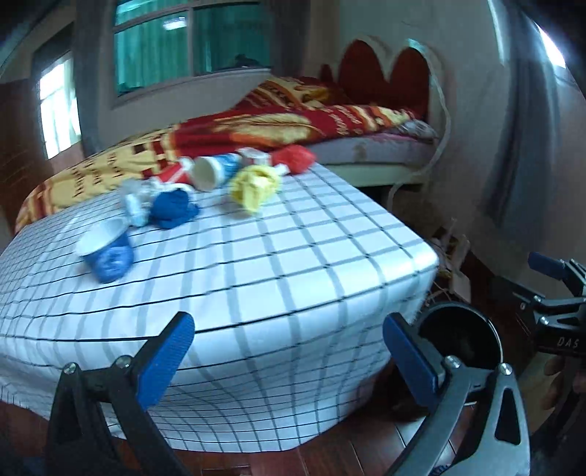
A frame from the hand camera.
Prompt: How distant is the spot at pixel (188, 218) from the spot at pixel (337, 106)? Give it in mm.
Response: Around 725 mm, point to point.

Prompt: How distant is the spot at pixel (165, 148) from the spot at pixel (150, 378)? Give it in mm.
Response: Around 671 mm, point to point.

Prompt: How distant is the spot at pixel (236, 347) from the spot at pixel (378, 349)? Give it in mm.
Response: Around 213 mm, point to point.

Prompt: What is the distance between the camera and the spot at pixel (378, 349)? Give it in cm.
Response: 27.8 cm or so.

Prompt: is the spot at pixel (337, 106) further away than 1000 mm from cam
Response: no

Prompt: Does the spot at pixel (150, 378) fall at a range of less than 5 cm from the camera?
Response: no

